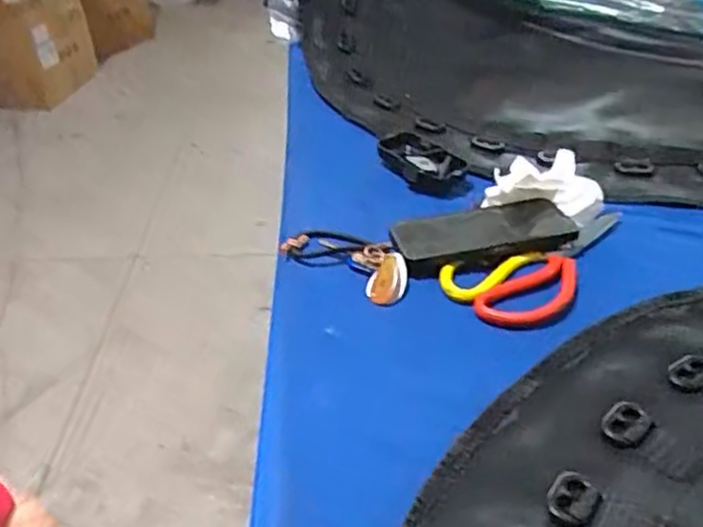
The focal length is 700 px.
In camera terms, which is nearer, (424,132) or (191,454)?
(424,132)

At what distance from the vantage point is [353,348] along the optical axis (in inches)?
21.82

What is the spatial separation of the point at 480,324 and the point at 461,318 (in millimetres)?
16

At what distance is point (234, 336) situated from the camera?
1677mm

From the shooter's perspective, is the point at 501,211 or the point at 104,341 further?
the point at 104,341

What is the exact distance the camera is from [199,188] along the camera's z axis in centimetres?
182.3

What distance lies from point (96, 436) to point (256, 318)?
0.454 metres

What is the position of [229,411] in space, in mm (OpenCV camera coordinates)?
(-249, 302, 1421)

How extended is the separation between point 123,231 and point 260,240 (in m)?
0.383

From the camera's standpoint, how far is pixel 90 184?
1852 mm

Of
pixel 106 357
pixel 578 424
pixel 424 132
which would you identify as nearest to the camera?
pixel 578 424

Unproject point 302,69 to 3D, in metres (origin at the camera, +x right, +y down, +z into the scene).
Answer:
(-0.074, -0.292, 1.047)

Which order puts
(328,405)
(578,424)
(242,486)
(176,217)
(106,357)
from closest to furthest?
(578,424) → (328,405) → (242,486) → (106,357) → (176,217)

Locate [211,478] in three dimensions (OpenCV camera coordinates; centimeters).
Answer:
(-26.5, 40.8, 131.9)

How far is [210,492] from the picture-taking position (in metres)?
1.295

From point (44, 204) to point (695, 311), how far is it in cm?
169.7

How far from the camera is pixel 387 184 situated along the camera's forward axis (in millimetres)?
980

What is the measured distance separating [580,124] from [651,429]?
0.497m

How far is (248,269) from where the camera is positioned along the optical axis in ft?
5.762

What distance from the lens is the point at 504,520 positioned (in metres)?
0.408

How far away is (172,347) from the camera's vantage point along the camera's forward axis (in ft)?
5.471

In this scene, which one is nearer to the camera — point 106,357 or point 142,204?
point 106,357

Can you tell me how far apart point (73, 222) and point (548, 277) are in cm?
154.7
